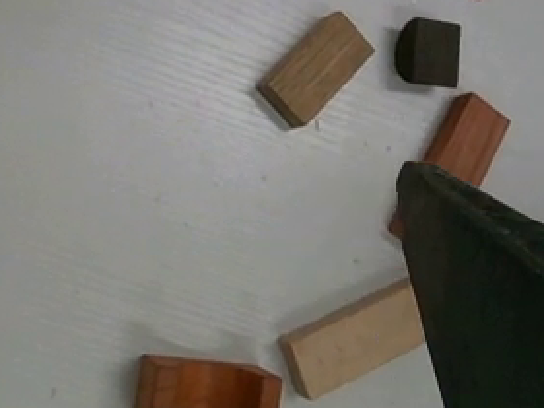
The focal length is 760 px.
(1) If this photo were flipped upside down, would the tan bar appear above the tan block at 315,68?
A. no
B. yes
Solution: B. yes
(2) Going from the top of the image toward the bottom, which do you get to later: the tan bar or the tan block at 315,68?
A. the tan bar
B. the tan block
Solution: A. the tan bar
